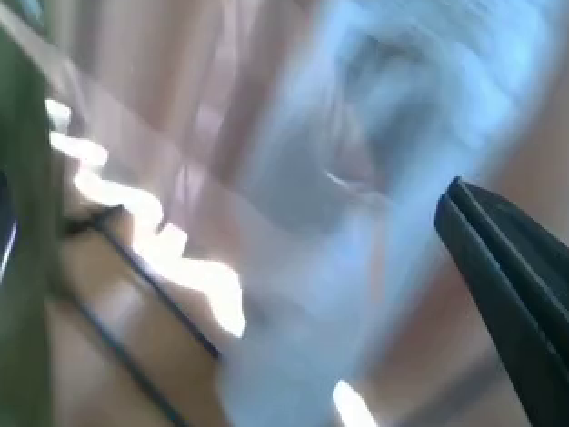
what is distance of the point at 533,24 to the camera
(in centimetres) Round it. That's 39 centimetres.
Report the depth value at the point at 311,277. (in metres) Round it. It's roughly 0.55 metres from the lens.
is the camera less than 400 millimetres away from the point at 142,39 no
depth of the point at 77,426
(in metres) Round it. Depth: 1.04 metres.
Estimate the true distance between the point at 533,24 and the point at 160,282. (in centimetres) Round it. About 100 centimetres, straight-line.
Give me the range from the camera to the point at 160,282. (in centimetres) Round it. 126 centimetres or so.
